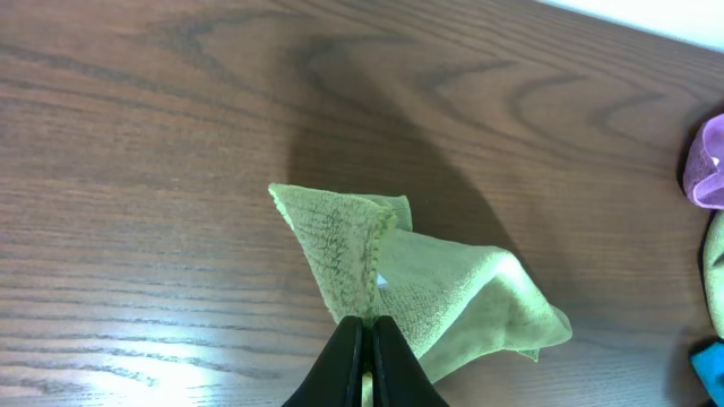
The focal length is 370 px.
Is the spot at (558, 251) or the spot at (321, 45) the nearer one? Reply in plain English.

Between the spot at (558, 251) and the spot at (321, 45), the one more in the foreground is the spot at (321, 45).

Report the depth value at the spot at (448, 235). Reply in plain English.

In camera coordinates, the spot at (448, 235) has a depth of 33.1 cm.

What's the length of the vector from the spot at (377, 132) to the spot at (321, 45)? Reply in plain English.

In the real scene, the spot at (377, 132) and the spot at (321, 45) are separated by 8.3 cm, point to point.

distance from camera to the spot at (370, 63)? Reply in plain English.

The picture puts the spot at (370, 63) at a depth of 31.0 cm.

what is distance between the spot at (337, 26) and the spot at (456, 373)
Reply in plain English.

The spot at (337, 26) and the spot at (456, 373) sit about 32.1 cm from each other.

